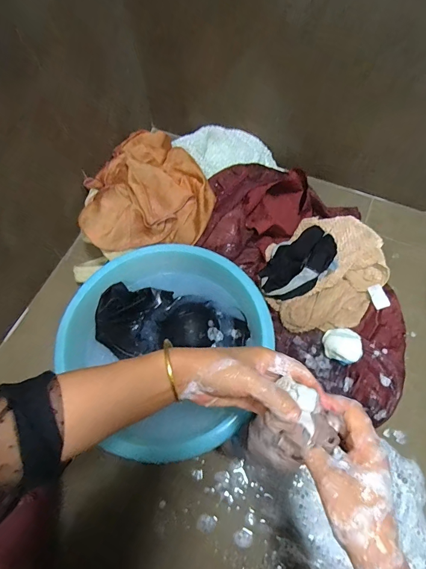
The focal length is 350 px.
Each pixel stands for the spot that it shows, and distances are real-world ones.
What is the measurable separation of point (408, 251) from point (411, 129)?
9.66 inches

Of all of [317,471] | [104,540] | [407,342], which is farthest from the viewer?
[407,342]

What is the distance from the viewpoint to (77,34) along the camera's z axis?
61.8 cm

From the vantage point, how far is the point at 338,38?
1.859 feet

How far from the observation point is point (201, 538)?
542 millimetres

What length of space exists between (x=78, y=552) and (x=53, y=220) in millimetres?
605

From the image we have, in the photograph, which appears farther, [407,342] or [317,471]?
[407,342]

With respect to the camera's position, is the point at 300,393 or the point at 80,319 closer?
the point at 300,393

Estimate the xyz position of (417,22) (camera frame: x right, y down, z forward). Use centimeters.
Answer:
(30.6, -39.1, 52.0)

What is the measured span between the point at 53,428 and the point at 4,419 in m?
0.04

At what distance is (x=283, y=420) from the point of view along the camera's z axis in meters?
0.32

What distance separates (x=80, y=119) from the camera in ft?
2.36

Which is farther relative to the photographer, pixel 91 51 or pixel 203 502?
pixel 91 51

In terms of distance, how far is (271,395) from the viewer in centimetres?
31.5

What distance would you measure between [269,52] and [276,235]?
13.51 inches

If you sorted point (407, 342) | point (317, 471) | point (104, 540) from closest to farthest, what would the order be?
1. point (317, 471)
2. point (104, 540)
3. point (407, 342)

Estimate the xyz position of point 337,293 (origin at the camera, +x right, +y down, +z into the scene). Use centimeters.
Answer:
(23.3, 1.6, 65.3)

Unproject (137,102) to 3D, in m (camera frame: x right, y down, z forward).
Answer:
(-0.176, -0.423, 0.811)

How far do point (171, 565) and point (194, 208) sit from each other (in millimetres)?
584

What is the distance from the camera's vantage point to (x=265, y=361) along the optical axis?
0.35 meters

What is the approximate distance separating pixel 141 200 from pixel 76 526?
532 mm

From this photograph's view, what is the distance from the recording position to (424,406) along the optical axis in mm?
606

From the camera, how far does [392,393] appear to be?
617mm
